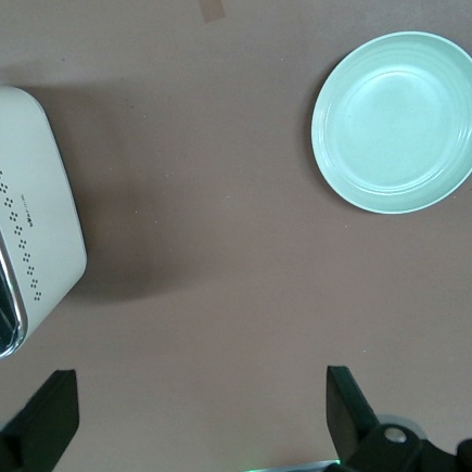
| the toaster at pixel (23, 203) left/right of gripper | Left. |
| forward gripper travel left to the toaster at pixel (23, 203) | 23.1cm. |
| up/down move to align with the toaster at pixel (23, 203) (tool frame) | Up: 5.6cm. |
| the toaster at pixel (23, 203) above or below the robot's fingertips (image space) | Above. |
